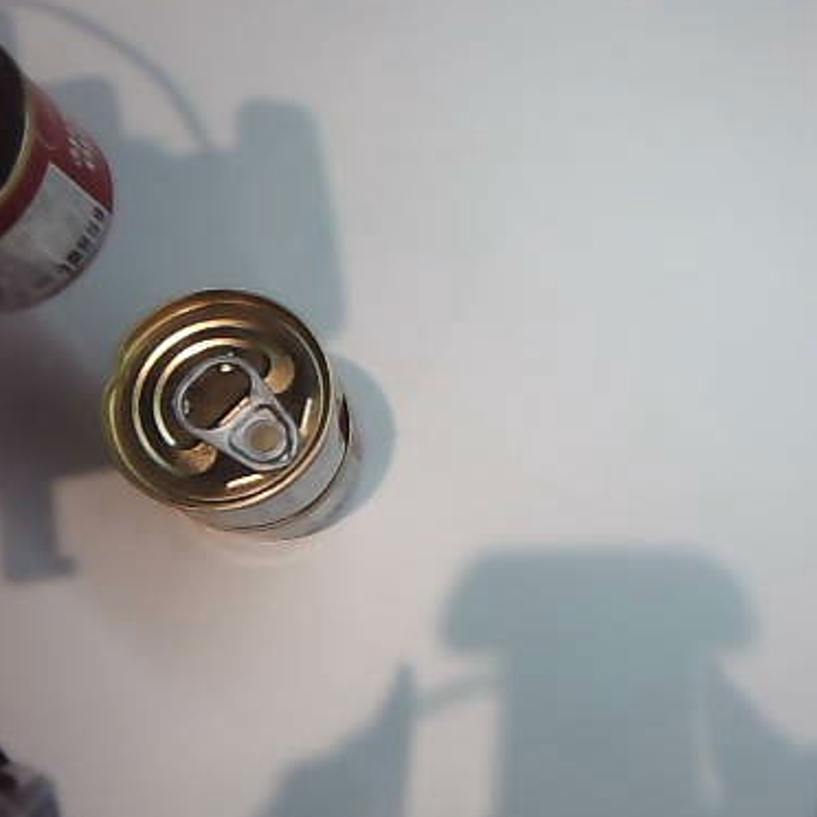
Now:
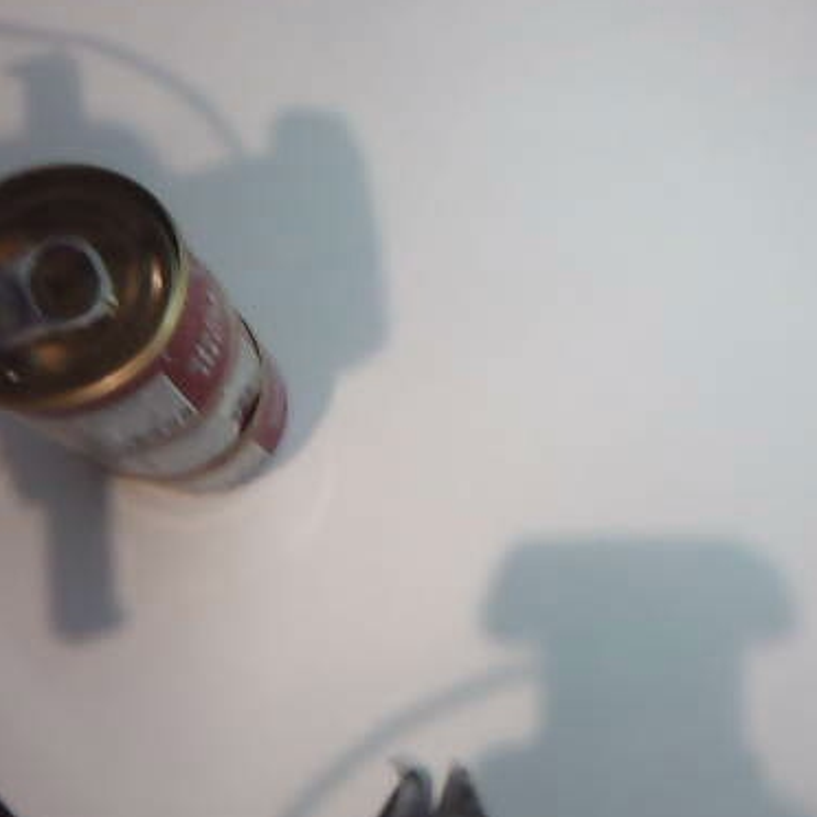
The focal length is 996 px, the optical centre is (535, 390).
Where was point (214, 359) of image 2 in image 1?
moved
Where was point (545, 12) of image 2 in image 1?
[631, 55]
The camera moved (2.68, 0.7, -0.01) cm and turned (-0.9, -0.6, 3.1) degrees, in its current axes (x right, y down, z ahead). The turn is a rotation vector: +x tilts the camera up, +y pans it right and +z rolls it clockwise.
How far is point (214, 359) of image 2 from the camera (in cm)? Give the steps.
Same point in image 1: it moved, so can't triangulate
Depth ~ 23.0 cm
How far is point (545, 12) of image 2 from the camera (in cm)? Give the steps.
Same point in image 1: (631, 55)
Lens distortion: small
Without the rotation = (631, 55) rotated by (0.9, 0.6, -3.1) degrees = (623, 32)
Disparity in x = 623 - 545 = 78 px
Pixels from centre = 623 - 535 = 88 px
Depth = (focal length * move right - pixels from centre * move ahead) / disparity = (996 * 2.68 - 88 * (-0.01)) / 78 = (2669.28 - (-0.88)) / 78 = 2670.16 / 78 = 34.2 cm
